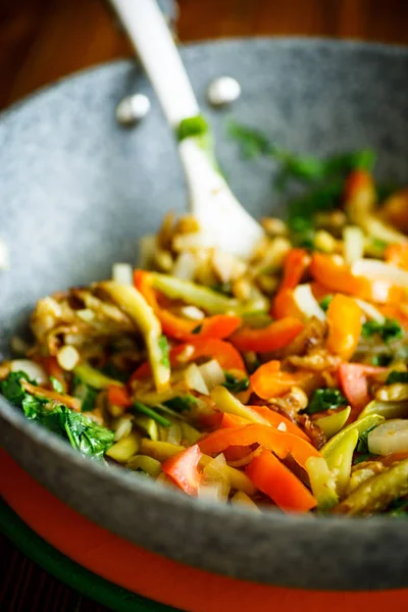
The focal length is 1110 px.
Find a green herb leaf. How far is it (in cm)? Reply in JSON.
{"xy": [324, 401], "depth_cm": 48.9}
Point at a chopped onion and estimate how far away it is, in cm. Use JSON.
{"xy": [308, 302], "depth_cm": 52.8}
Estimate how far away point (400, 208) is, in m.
0.614
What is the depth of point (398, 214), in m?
0.614
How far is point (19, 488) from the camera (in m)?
0.449
